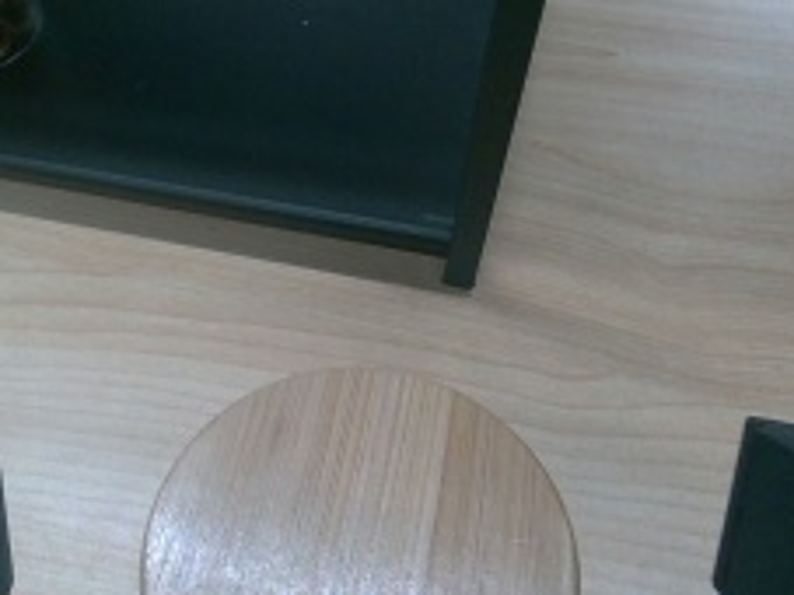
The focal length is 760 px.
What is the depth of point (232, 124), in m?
0.273
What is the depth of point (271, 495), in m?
0.122
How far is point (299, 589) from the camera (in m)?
0.115
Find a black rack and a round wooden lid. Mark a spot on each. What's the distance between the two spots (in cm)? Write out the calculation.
Black rack: pixel (295, 103), depth ≈ 27.7 cm
Round wooden lid: pixel (358, 589), depth ≈ 11.4 cm
Gap in the image plane ≈ 13.5 cm
Depth gap = 27.7 - 11.4 = 16.3 cm
Distance = √(gap in the image plane² + depth gap²) = √(13.5² + 16.3²) = 21.2 cm
